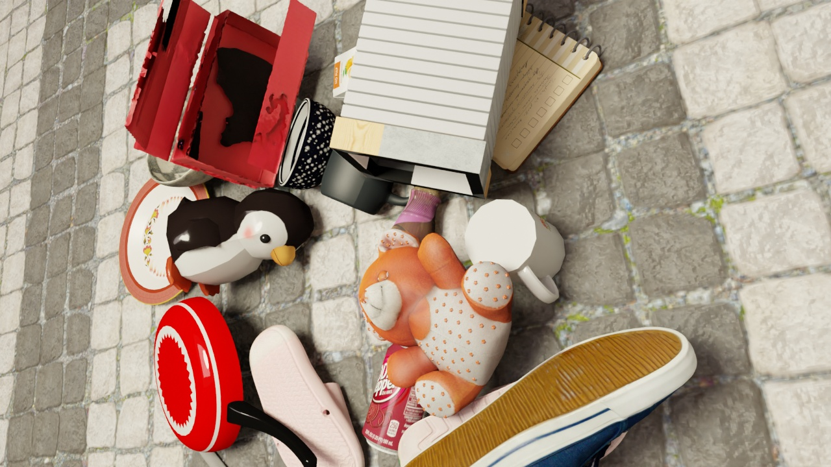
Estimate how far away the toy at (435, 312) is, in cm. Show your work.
Edge pixels: (435, 232), (435, 416)
Physical size ~ 18.4 cm
Apparent size = 416 - 232 = 184 px
Focal length ~ 600 px
Depth = focal length * physical size / apparent size = 600 * 18.4 / 184 = 60.0 cm
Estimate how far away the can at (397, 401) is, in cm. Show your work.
Edge pixels: (404, 348), (373, 448)
Physical size ~ 11.6 cm
Apparent size = sqrt((404 - 373)**2 + (448 - 348)**2) = 105 px
Depth = focal length * physical size / apparent size = 600 * 11.6 / 105 = 66.3 cm
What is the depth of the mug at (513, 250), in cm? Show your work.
Edge pixels: (469, 219), (560, 269)
Physical size ~ 10.6 cm
Apparent size = sqrt((560 - 469)**2 + (269 - 219)**2) = 104 px
Depth = focal length * physical size / apparent size = 600 * 10.6 / 104 = 61.2 cm
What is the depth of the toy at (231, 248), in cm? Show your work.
Edge pixels: (169, 248), (314, 229)
Physical size ~ 19.7 cm
Apparent size = sqrt((314 - 169)**2 + (248 - 229)**2) = 146 px
Depth = focal length * physical size / apparent size = 600 * 19.7 / 146 = 81.0 cm
